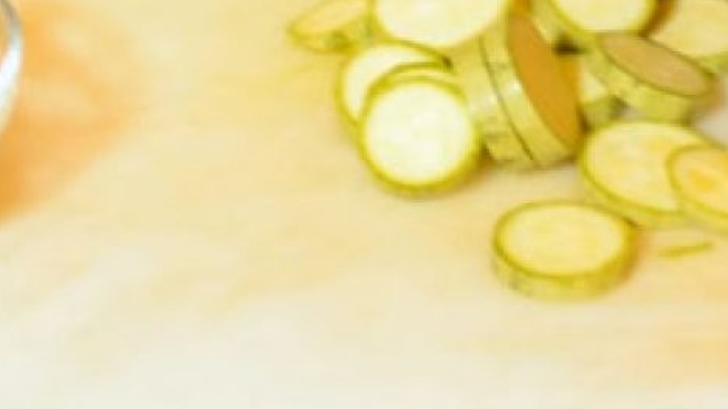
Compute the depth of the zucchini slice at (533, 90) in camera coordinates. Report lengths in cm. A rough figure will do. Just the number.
88
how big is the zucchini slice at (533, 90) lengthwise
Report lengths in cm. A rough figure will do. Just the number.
4
